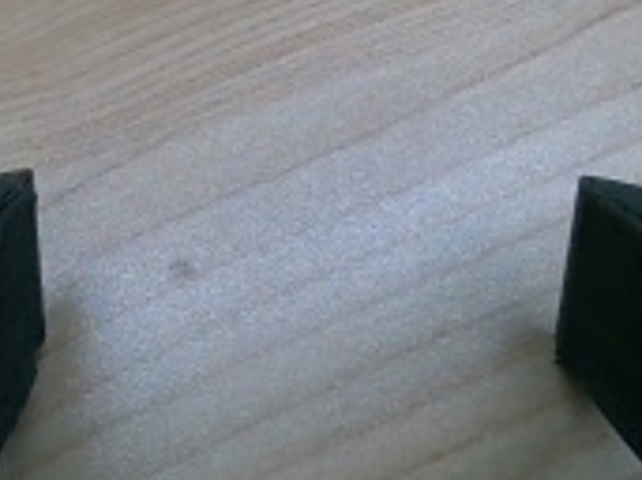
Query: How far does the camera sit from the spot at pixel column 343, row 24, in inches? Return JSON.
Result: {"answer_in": 5.1}
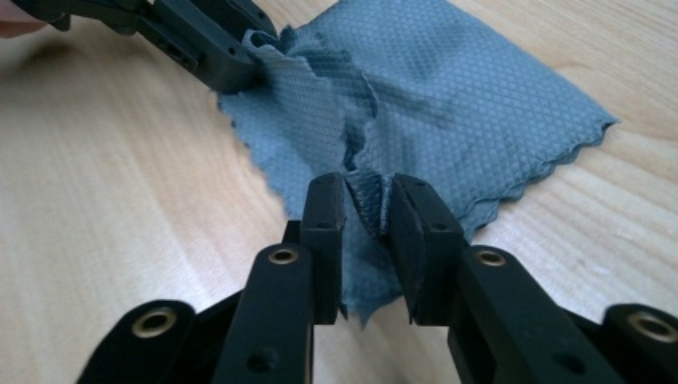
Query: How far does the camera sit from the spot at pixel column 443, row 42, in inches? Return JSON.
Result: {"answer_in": 5.5}
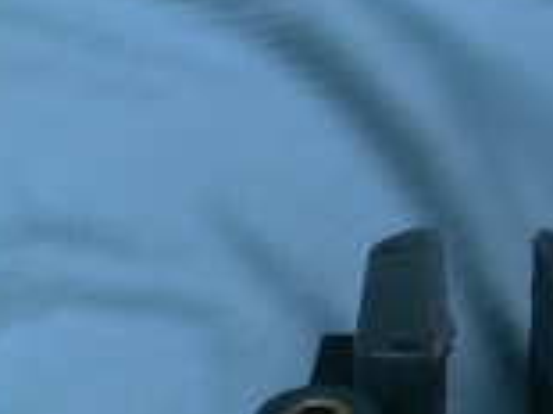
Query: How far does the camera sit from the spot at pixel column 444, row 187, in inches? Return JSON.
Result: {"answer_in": 5.3}
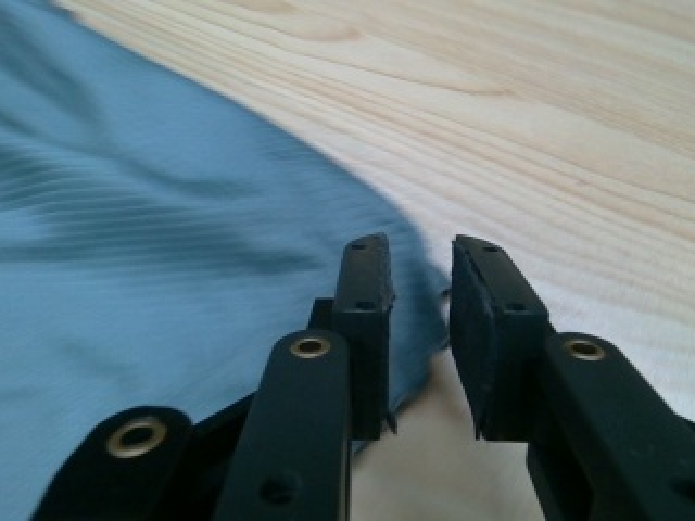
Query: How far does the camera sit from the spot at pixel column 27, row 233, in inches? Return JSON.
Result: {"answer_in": 6.1}
